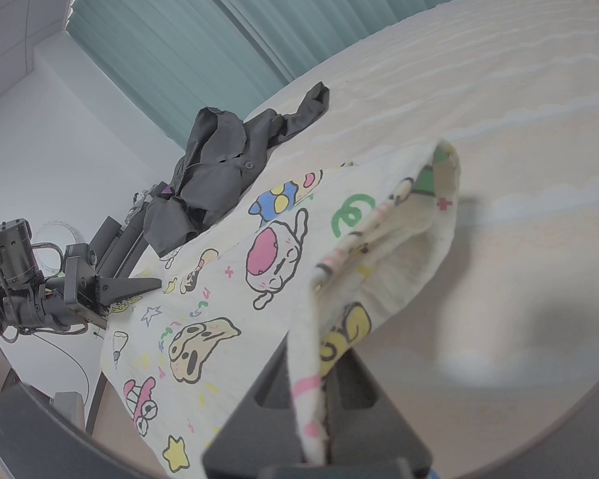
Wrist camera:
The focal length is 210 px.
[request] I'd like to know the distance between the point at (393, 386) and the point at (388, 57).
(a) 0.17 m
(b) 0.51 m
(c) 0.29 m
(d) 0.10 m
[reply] b
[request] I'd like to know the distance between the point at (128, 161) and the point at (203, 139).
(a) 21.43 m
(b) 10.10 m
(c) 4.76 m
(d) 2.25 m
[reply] d
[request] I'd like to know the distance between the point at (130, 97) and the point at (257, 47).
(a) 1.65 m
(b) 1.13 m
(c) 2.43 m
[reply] a
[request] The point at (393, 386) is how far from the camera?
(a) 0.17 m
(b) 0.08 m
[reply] b
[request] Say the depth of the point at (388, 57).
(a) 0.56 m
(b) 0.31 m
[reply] b
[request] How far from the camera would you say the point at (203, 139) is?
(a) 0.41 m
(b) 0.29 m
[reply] a
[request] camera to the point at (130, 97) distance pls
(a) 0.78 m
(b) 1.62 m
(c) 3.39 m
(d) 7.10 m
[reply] b
